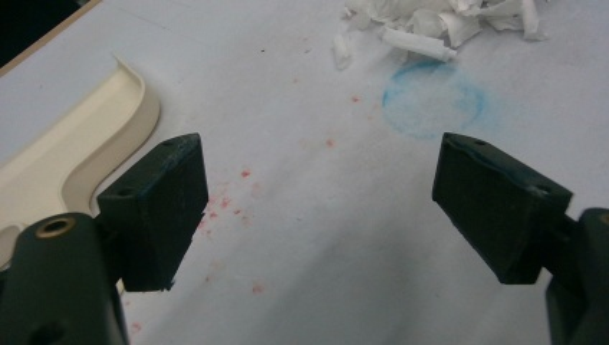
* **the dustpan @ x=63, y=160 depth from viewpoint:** 21.2 cm
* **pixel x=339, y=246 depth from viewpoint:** 12.7 cm
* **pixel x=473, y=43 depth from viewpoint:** 16.0 cm
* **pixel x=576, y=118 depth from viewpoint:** 12.5 cm
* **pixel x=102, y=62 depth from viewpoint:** 27.4 cm
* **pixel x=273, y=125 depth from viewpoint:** 17.2 cm
